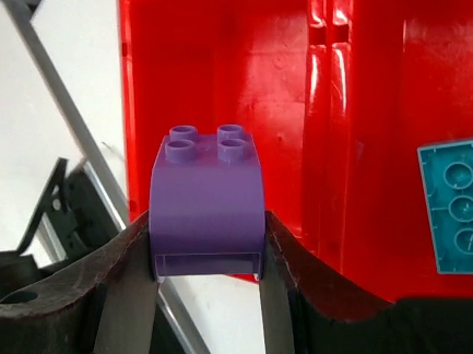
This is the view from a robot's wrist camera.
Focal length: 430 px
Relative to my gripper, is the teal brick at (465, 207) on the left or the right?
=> Right
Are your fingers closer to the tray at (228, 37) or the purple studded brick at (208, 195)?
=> The purple studded brick
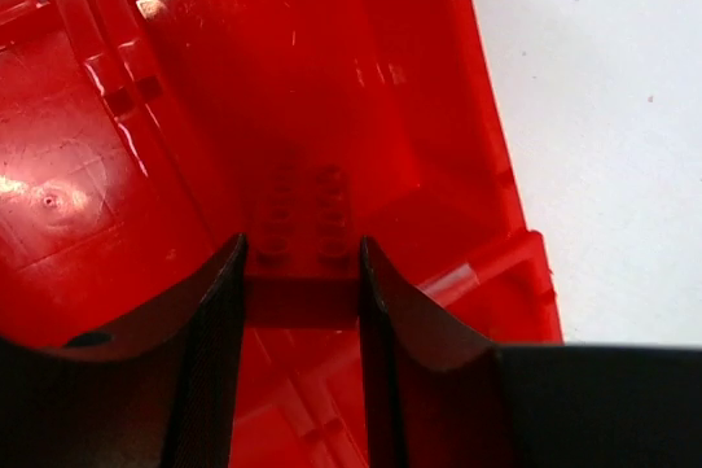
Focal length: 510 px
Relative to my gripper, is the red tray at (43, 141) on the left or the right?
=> Left
